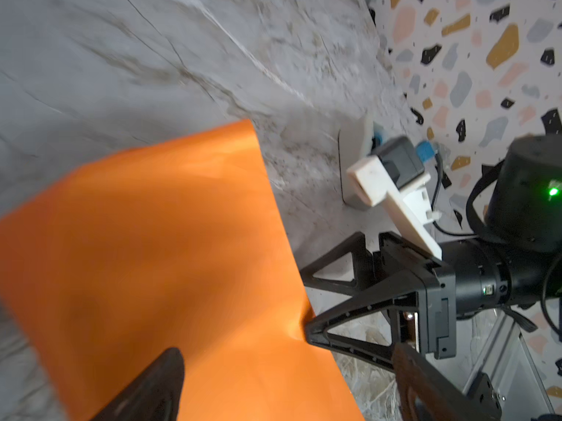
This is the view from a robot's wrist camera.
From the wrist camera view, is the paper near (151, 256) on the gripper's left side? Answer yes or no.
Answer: Yes.
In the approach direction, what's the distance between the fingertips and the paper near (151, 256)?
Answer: Around 5.2 cm.
